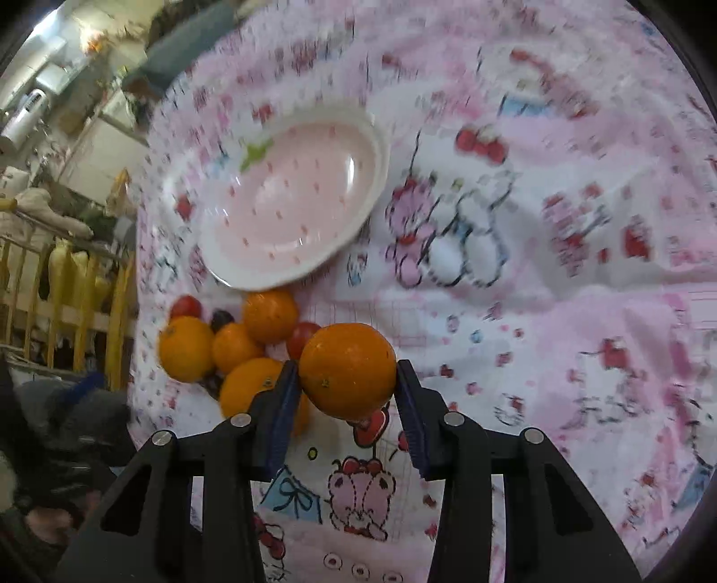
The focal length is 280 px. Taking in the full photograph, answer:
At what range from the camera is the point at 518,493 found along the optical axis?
0.048 m

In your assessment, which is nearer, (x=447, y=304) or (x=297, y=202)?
(x=447, y=304)

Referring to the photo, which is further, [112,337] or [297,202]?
[112,337]

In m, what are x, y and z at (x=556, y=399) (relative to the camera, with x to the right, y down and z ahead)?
(0.118, 0.057, 0.115)

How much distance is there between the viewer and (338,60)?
0.262 m

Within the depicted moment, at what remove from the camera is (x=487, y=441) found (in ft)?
0.201

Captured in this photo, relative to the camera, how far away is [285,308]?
0.195m

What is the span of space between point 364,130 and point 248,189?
0.138 meters

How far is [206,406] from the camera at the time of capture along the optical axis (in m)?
0.215

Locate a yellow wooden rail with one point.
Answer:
(90, 287)

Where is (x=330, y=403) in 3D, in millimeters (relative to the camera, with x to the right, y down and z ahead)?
(-7, 40, 98)

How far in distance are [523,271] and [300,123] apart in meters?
0.252

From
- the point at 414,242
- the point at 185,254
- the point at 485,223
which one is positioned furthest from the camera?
the point at 185,254

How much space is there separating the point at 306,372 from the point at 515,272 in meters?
0.135

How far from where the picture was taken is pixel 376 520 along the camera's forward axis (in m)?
0.133

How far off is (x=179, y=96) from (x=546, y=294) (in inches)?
22.82

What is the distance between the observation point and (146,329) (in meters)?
0.271

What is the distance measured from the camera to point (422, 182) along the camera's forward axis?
0.184m
